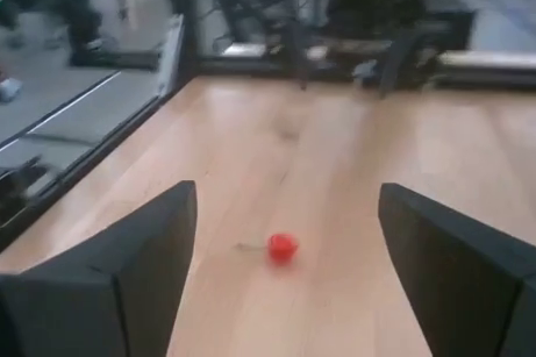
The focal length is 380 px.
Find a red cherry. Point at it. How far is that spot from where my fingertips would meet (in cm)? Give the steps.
Where the fingertips would meet: pixel (285, 210), depth ≈ 10.9 cm
Red cherry: pixel (283, 242), depth ≈ 31.2 cm
Ahead = object depth - fingertip depth = 31.2 - 10.9 = 20.3 cm
Right of the fingertips ≈ 1.7 cm
Down from the fingertips ≈ 6.1 cm
Straight-line distance = sqrt(ahead^2 + right^2 + down^2) = sqrt(20.3^2 + 1.7^2 + 6.1^2) = 21.3 cm
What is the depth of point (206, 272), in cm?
31.4
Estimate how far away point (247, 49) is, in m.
0.76
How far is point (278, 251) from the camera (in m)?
0.31
